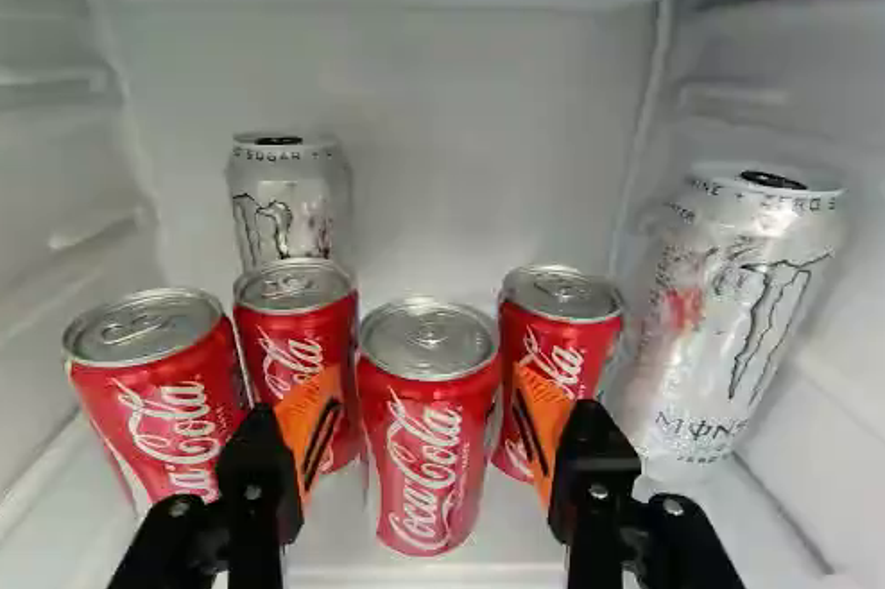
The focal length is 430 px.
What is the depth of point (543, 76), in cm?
29.3
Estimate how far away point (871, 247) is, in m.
0.167
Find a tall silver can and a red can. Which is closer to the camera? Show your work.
Tall silver can: at (287, 179), depth ≈ 21.1 cm
Red can: at (151, 355), depth ≈ 14.7 cm
Depths: 14.7 < 21.1
Closer to the camera: red can
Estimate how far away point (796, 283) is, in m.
0.161
